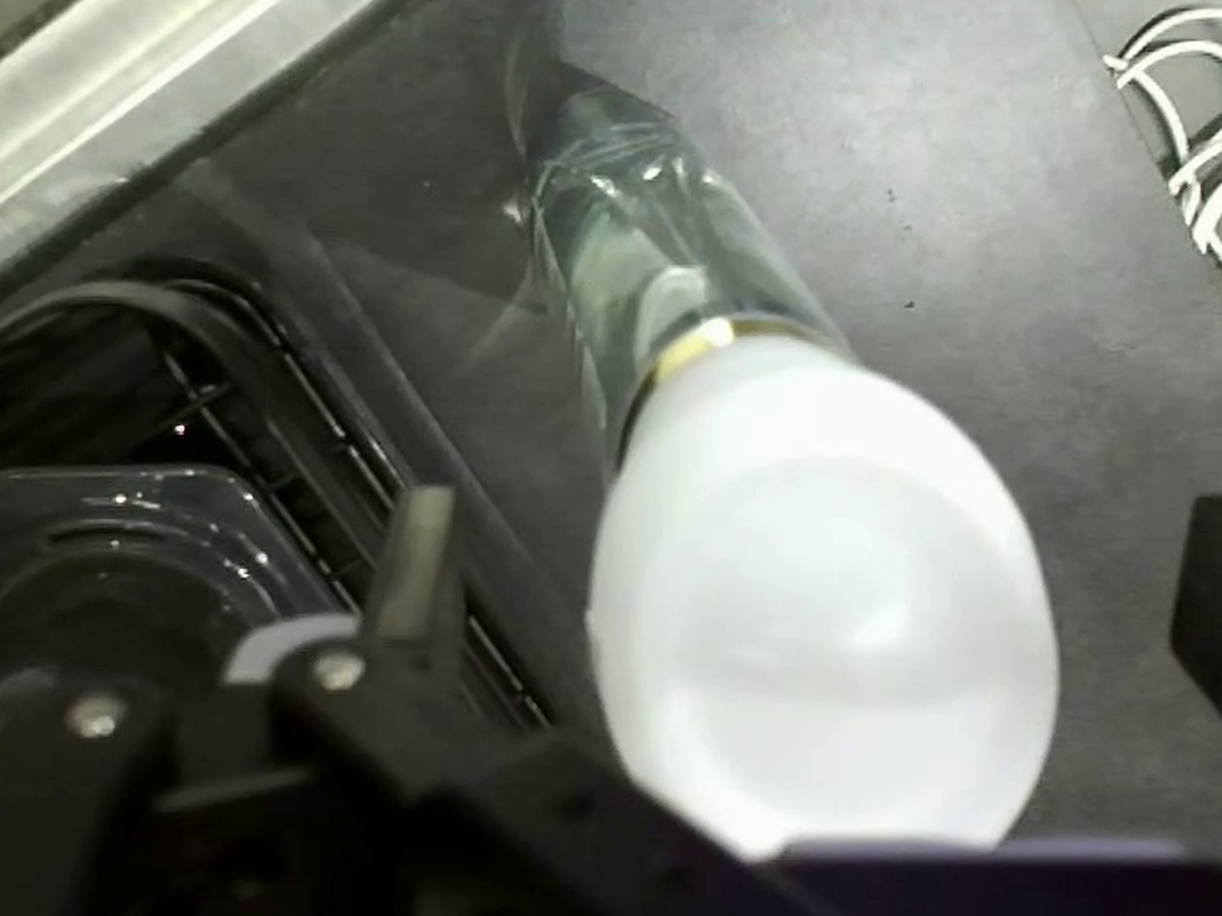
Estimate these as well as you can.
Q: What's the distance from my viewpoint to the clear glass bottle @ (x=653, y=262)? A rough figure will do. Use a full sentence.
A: The clear glass bottle @ (x=653, y=262) sits 191 millimeters from the camera.
